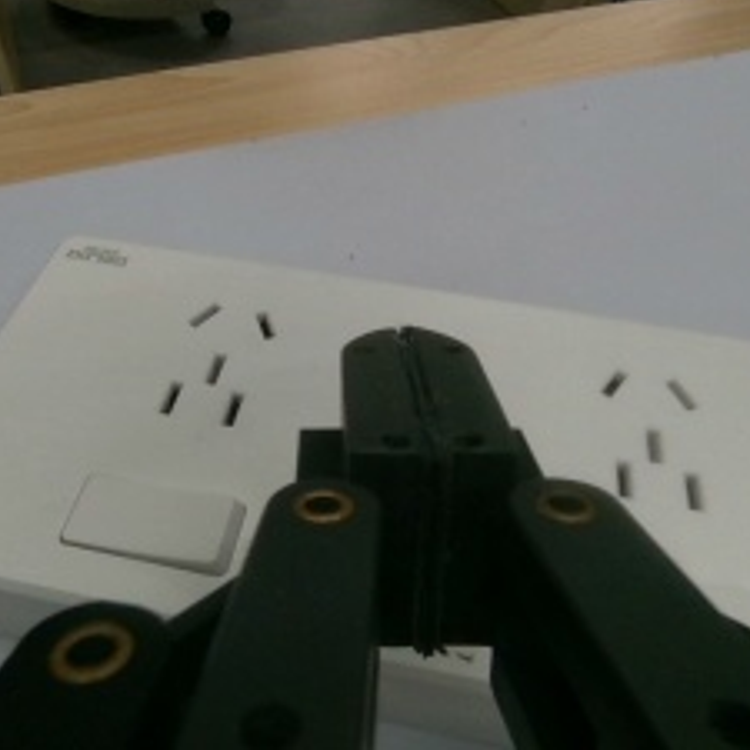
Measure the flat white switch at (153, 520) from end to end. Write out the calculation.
True size ≈ 2.9 cm
Edges: (74, 503), (237, 539)
Size in the image = sqrt((237 - 74)^2 + (539 - 503)^2) = 167 px
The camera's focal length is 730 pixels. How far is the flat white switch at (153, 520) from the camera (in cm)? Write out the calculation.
Depth = focal length * true size / size in the image = 730 * 2.9 / 167 = 12.7 cm
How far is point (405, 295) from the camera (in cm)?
16.4
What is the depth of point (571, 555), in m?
0.066
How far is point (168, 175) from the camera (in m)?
0.234
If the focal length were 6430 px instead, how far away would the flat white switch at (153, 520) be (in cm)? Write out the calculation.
Depth = focal length * true size / size in the image = 6430 * 2.9 / 167 = 111.7 cm
